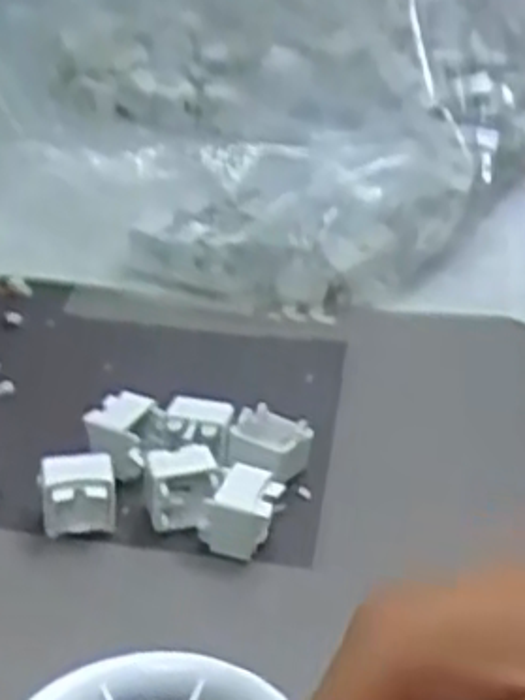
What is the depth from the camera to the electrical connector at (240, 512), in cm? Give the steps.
Edges: (254, 467), (223, 556)
Actual span across the line of sight ~ 2.7 cm
Span in pixels = sqrt((254 - 223)**2 + (556 - 467)**2) = 94 px
Focal length ~ 1130 px
Distance = focal length * actual span / span in pixels = 1130 * 2.7 / 94 = 32.5 cm
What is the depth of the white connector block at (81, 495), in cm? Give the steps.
Edges: (76, 454), (76, 535)
Actual span across the line of sight ~ 2.3 cm
Span in pixels = 535 - 454 = 81 px
Distance = focal length * actual span / span in pixels = 1130 * 2.3 / 81 = 32.1 cm
